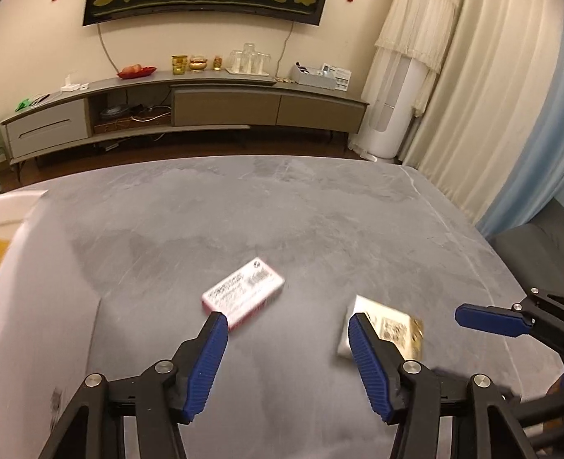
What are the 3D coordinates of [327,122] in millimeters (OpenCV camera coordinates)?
(282, -672, 1484)

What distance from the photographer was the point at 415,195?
0.461 metres

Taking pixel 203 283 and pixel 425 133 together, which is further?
pixel 425 133

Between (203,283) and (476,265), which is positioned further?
(476,265)

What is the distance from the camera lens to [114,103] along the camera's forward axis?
3.967 ft

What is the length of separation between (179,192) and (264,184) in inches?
4.84

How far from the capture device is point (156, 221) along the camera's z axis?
278mm

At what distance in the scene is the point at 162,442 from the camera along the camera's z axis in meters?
0.041

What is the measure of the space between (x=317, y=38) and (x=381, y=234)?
167.6cm

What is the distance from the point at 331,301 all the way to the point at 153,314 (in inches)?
6.64

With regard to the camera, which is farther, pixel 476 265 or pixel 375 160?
pixel 375 160

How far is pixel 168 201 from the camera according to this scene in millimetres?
308

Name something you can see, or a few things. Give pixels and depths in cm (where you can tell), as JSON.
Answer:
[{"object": "low TV cabinet", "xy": [189, 107], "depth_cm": 115.3}, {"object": "dark chair", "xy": [545, 256]}, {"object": "grey table", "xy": [288, 219], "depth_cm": 32.2}, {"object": "white-and-red box", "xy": [243, 296], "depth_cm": 20.9}, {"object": "curtain", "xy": [495, 115]}, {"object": "cream-and-gold box", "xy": [387, 331], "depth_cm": 19.2}]

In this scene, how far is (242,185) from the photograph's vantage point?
36.2cm

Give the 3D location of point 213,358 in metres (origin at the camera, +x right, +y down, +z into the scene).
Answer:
(-0.028, 0.051, 0.091)

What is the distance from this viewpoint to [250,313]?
0.206 metres

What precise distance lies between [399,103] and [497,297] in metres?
1.537

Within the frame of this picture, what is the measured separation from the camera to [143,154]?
1279 mm
